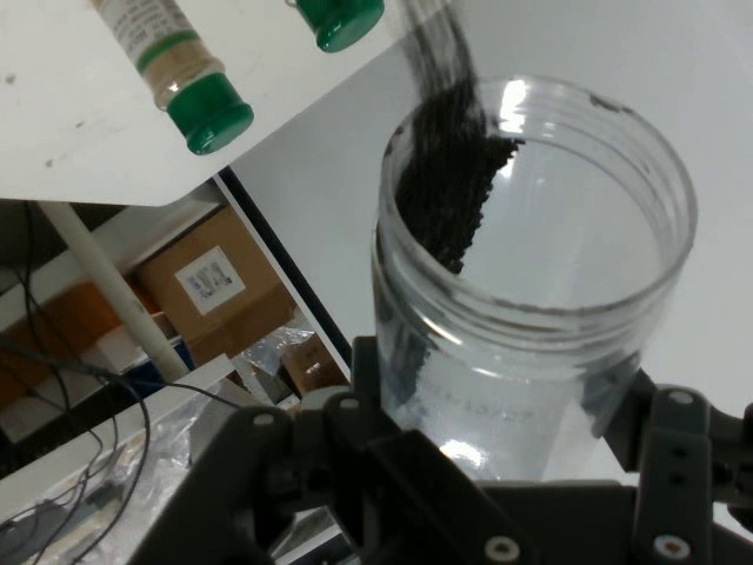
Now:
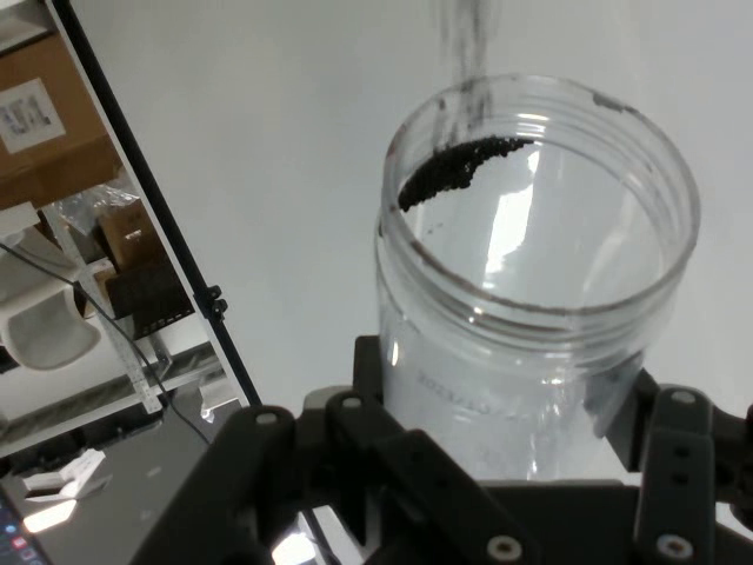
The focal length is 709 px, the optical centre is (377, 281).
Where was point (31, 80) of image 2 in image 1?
[211, 249]
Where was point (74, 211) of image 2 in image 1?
[261, 355]
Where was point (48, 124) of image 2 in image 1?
[230, 283]
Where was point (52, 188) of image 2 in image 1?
[240, 339]
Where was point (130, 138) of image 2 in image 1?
[300, 280]
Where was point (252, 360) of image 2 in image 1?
hidden
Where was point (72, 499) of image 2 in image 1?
out of view
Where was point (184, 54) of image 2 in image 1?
[334, 198]
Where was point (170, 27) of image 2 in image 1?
[319, 178]
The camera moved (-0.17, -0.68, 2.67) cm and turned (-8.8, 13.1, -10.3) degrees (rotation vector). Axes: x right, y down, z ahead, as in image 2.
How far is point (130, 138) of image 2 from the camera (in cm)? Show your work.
Match in image 1: (300, 280)
Lens distortion: small
Corrected for the turn = (300, 280) rotated by (8.8, -13.1, 10.3) degrees = (139, 137)
Disparity in x = 139 - 130 = 9 px, too small to triangulate
Depth ≈ 82.4 cm
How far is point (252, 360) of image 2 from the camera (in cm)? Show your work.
Match in image 1: hidden, so can't triangulate
Depth ≈ 110.5 cm
